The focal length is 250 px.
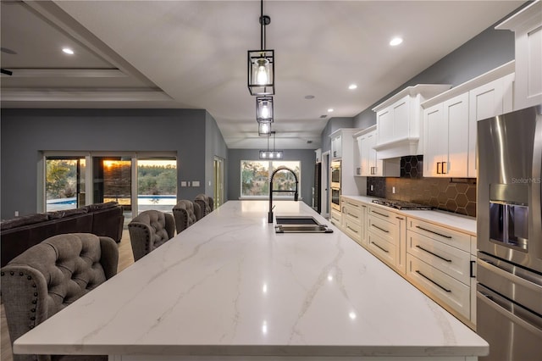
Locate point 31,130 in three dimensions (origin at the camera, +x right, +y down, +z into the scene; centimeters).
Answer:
(-539, -112, 568)

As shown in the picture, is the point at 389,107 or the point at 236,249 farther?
the point at 389,107

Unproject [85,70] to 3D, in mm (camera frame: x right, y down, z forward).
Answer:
(-3141, -1853, 4262)

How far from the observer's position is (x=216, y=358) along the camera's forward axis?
0.65m

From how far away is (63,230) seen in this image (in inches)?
122

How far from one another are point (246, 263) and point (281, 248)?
0.30 metres

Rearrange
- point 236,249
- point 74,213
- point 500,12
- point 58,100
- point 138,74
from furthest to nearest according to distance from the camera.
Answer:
point 58,100 → point 138,74 → point 74,213 → point 500,12 → point 236,249

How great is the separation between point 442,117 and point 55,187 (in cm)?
764

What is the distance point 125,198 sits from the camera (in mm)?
5961

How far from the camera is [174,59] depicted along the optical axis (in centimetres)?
341

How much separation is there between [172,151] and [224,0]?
13.1ft

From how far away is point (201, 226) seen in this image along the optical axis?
2.01 m

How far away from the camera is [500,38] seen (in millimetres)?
2375

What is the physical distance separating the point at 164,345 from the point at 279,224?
1.45 meters

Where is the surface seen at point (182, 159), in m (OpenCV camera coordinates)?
(-1.98, -0.47, 5.66)

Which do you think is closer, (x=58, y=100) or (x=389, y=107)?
(x=389, y=107)

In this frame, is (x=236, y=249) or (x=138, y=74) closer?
(x=236, y=249)

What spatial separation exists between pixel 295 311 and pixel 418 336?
12.6 inches

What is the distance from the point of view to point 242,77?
158 inches

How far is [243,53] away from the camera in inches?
129

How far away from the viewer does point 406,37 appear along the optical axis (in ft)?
9.11

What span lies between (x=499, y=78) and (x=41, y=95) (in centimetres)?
716

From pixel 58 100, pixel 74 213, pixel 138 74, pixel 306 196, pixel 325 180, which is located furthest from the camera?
pixel 306 196
